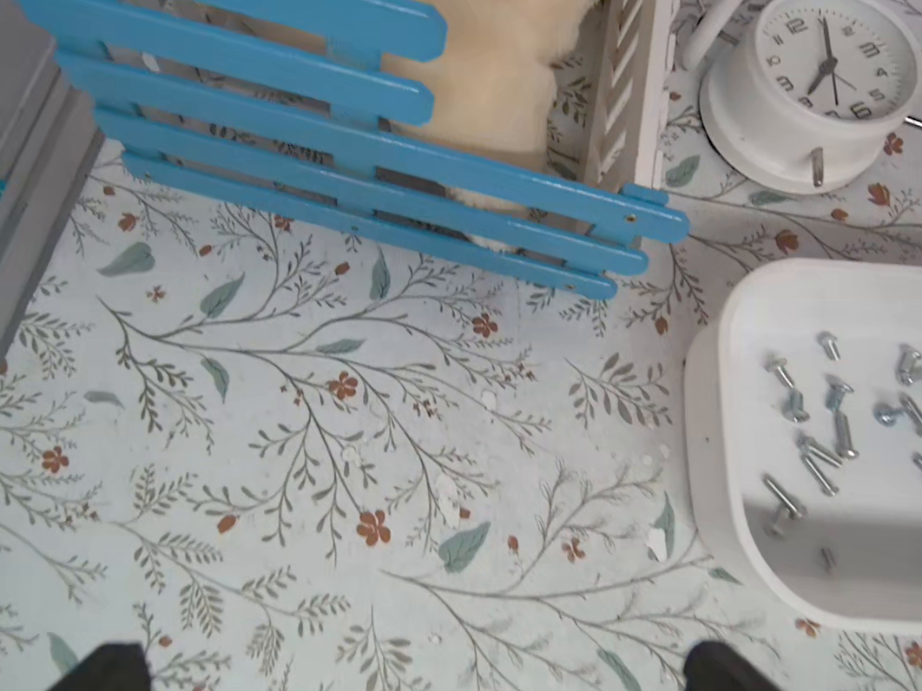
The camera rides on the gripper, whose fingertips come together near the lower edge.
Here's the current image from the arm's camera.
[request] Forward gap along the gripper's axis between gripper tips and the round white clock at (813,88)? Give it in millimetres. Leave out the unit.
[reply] 312
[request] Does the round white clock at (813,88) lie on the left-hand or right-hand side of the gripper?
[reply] right
